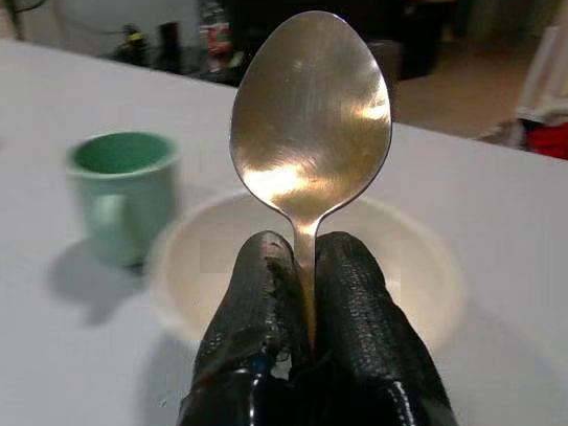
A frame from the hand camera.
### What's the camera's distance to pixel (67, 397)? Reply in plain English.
Looks like 22.1 cm.

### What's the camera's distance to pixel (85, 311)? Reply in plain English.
Looks like 27.1 cm.

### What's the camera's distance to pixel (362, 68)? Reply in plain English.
Looks like 11.8 cm.

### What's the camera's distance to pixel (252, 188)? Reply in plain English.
Looks like 12.2 cm.

